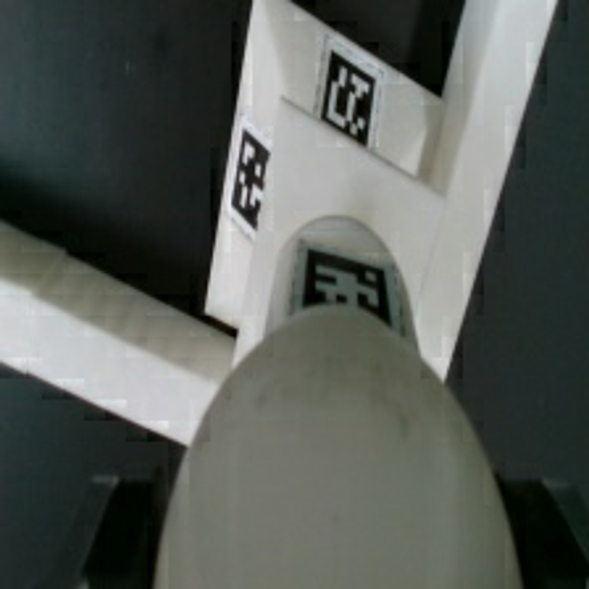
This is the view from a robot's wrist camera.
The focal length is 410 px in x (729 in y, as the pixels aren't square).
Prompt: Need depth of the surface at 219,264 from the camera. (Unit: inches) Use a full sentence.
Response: The photo places the surface at 219,264 at a depth of 7.2 in.

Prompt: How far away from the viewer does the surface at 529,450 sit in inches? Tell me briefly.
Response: The scene depth at the surface at 529,450 is 8.8 in.

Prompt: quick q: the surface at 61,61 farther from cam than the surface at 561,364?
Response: No.

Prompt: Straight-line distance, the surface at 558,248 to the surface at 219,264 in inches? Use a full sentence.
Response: The direct distance between the surface at 558,248 and the surface at 219,264 works out to 6.4 in.

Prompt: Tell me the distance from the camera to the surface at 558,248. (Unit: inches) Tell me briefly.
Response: The scene depth at the surface at 558,248 is 7.9 in.

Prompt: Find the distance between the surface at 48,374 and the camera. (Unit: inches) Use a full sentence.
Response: The distance from the camera to the surface at 48,374 is 6.7 in.

